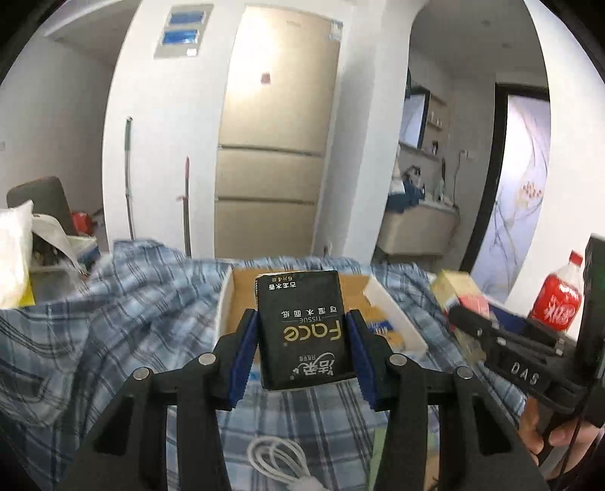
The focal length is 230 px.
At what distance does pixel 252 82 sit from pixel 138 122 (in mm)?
914

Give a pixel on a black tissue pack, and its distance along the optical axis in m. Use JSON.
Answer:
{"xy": [303, 329], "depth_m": 0.108}

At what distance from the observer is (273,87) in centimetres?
86.2

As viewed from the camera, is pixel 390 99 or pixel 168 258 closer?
pixel 168 258

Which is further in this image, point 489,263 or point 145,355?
point 489,263

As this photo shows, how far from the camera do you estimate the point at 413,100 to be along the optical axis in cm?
158.8

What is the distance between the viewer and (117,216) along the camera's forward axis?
1.281 meters

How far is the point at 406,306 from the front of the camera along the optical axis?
386 millimetres

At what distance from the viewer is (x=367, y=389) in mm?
72

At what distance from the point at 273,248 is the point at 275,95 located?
0.777m

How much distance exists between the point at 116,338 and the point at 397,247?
65.08 inches

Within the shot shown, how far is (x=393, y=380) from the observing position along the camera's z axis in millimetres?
68

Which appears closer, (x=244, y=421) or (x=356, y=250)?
(x=244, y=421)

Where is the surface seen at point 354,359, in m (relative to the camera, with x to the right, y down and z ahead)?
(0.023, 0.047, 0.095)

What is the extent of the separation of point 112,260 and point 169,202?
4.270 feet

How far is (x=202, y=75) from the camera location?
1.074 meters

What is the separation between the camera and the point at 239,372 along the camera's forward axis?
3.00 inches

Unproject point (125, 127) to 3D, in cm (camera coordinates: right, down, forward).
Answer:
(-119.2, -86.3, 104.4)
